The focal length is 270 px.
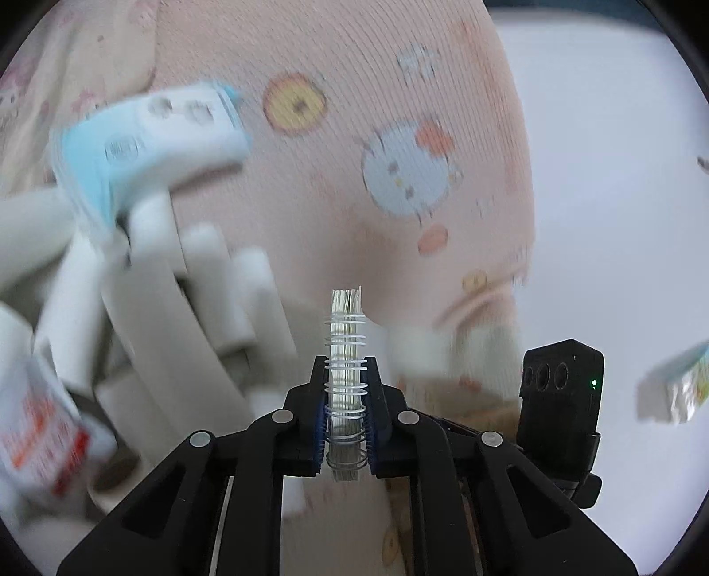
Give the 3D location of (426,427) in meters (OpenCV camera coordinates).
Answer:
(0.023, 0.040, 0.073)

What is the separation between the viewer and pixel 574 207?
56.3 centimetres

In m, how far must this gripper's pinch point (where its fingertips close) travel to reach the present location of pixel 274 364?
0.108

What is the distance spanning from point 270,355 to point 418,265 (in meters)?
0.356

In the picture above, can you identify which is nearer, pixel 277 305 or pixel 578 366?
pixel 578 366

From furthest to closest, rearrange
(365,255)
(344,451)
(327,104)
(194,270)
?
(365,255)
(327,104)
(194,270)
(344,451)

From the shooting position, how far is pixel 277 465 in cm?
6.3

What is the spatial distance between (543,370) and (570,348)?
28 millimetres

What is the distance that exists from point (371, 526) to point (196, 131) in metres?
0.430

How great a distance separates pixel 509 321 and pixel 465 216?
0.283m

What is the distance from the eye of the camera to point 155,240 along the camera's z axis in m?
0.142

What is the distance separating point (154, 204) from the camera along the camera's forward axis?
0.479ft

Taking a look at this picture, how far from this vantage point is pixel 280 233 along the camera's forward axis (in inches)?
11.70

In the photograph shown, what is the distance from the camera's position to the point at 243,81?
17.0 centimetres

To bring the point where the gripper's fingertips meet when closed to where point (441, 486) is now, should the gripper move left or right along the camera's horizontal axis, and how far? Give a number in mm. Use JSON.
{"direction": "right", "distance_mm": 21}

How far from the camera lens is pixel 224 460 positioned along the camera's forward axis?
6.3cm

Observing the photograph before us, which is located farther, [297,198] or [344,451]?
[297,198]

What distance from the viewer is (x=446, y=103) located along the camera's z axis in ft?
0.855

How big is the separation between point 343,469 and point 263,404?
0.116 m

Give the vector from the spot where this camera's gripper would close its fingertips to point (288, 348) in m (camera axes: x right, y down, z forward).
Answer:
(-0.054, 0.012, 0.097)

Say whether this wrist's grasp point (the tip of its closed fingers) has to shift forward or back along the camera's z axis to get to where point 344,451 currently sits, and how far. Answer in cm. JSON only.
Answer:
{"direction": "back", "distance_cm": 4.3}

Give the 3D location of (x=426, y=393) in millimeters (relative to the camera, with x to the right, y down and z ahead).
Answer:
(159, 209, 534)

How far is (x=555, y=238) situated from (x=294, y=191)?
752 millimetres

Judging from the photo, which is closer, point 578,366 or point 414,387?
point 578,366

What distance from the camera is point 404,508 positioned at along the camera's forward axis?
0.864ft

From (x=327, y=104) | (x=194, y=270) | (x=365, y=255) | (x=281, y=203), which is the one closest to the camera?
(x=194, y=270)

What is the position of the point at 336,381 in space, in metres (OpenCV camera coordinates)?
(-0.005, 0.032, 0.099)
